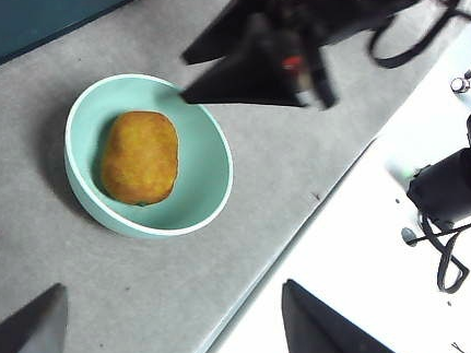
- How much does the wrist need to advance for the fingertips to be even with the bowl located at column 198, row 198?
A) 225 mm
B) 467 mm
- A
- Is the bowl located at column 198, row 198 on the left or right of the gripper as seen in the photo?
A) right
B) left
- A
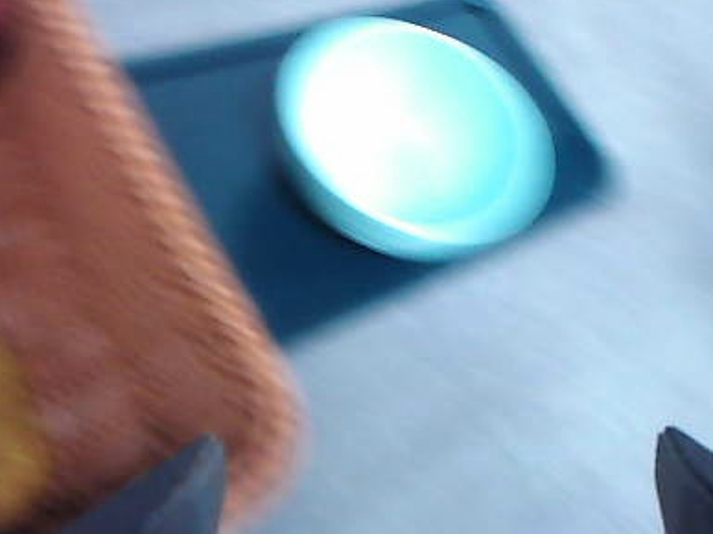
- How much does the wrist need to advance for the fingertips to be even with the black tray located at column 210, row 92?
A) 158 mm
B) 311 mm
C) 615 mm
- B
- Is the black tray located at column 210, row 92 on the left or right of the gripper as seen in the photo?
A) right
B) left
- B
